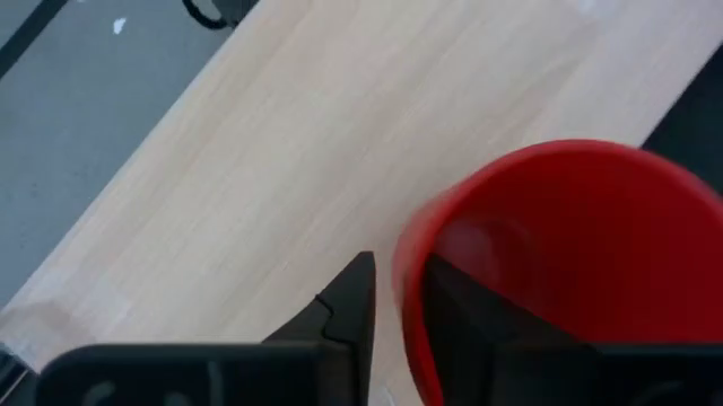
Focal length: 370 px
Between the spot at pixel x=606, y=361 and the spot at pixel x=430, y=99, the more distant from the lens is the spot at pixel x=430, y=99.
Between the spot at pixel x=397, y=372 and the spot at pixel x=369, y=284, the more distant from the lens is the spot at pixel x=397, y=372.
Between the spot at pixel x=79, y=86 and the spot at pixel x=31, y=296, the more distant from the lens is the spot at pixel x=79, y=86.
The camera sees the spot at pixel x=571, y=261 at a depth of 14.4 cm.
